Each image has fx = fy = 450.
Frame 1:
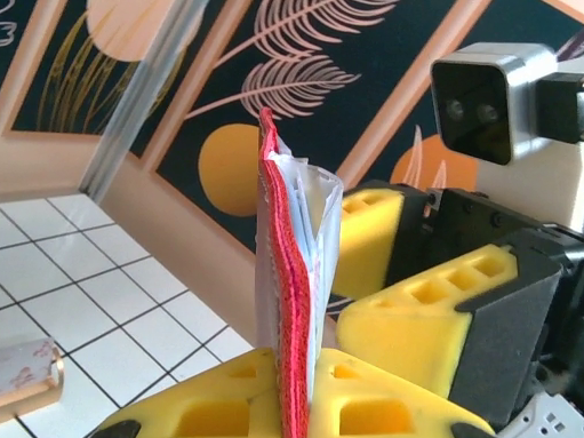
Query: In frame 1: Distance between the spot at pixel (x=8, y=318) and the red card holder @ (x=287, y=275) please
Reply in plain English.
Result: The straight-line distance between the spot at pixel (x=8, y=318) and the red card holder @ (x=287, y=275) is 61.5 centimetres.
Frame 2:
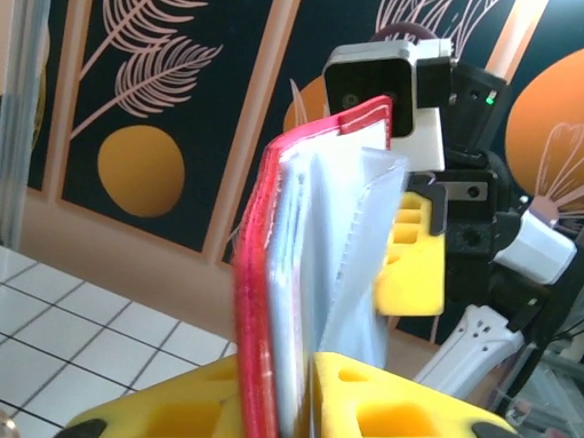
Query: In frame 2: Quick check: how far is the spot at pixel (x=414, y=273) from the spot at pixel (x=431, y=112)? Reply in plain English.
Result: The distance from the spot at pixel (x=414, y=273) to the spot at pixel (x=431, y=112) is 8.4 centimetres.
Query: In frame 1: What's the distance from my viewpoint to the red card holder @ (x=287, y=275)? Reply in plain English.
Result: Along the camera's viewing axis, the red card holder @ (x=287, y=275) is 7.7 centimetres out.
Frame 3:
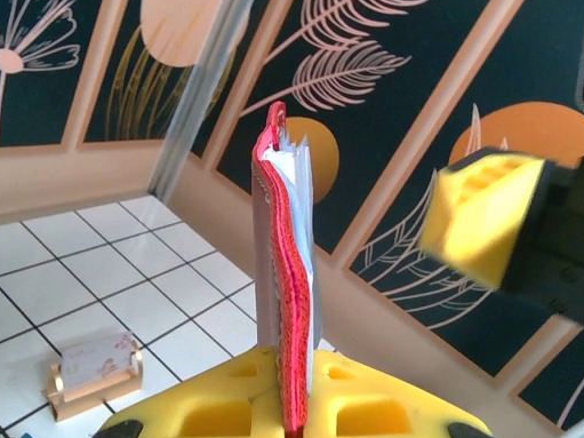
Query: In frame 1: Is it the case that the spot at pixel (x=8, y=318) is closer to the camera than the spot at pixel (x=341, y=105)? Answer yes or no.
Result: Yes
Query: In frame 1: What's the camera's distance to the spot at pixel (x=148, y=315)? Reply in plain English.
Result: The z-distance from the camera to the spot at pixel (x=148, y=315) is 72.3 centimetres.
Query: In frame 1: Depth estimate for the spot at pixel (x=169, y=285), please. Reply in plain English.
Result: In camera coordinates, the spot at pixel (x=169, y=285) has a depth of 81.9 centimetres.
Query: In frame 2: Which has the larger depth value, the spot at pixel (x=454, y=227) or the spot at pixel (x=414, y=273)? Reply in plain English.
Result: Of the spot at pixel (x=454, y=227) and the spot at pixel (x=414, y=273), the more distant from the viewpoint is the spot at pixel (x=454, y=227).
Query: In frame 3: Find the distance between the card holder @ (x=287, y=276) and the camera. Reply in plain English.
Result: The estimated depth of the card holder @ (x=287, y=276) from the camera is 6.7 centimetres.
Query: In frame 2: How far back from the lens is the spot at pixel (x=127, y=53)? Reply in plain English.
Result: The distance from the camera to the spot at pixel (x=127, y=53) is 77.9 centimetres.
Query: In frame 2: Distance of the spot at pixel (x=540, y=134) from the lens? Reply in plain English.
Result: The photo places the spot at pixel (x=540, y=134) at a depth of 70.8 centimetres.
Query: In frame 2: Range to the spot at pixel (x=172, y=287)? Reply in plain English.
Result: Seen from the camera, the spot at pixel (x=172, y=287) lies at a depth of 90.6 centimetres.
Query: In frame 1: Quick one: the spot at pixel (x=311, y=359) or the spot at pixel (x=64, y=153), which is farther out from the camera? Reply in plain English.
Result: Of the spot at pixel (x=64, y=153) and the spot at pixel (x=311, y=359), the one sitting further away is the spot at pixel (x=64, y=153).
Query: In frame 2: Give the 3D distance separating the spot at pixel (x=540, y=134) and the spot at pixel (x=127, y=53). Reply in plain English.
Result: The vector from the spot at pixel (x=540, y=134) to the spot at pixel (x=127, y=53) has a length of 70.0 centimetres.
